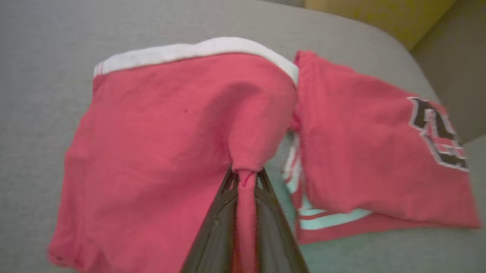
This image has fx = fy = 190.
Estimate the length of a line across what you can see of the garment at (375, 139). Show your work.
Physical size ≈ 15.6 cm
Endpoints: (370, 76), (384, 230)
Size in pixels = √((384 − 370)² + (230 − 76)²) = 155 px
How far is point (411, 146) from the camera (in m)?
0.176
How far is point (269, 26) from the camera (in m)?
0.293
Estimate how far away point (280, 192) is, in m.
0.168
